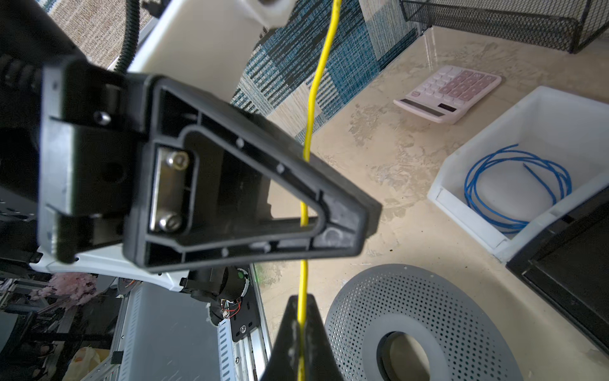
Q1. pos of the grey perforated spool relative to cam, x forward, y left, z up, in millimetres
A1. 265, -118, -128

